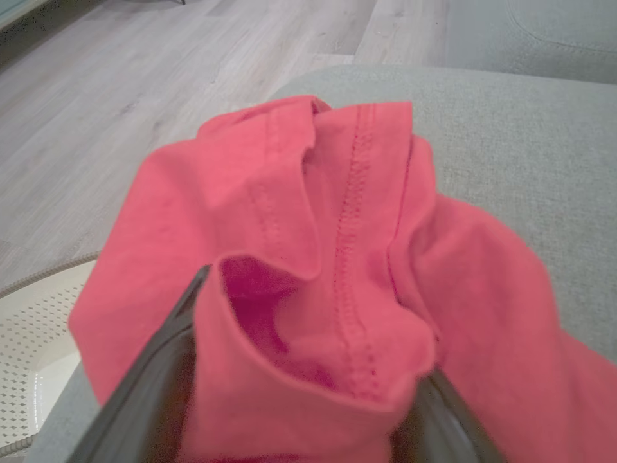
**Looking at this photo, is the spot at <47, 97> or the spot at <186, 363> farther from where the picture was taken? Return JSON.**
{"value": "spot at <47, 97>"}

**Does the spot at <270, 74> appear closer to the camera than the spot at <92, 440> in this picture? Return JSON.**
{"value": false}

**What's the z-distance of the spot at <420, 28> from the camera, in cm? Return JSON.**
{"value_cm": 114.0}

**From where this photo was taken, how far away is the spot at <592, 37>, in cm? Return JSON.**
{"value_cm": 37.1}

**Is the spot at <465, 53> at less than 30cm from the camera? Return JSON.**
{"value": false}

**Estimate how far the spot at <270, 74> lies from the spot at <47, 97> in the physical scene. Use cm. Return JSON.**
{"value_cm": 83.4}

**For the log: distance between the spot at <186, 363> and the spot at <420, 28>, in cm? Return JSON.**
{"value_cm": 136.5}

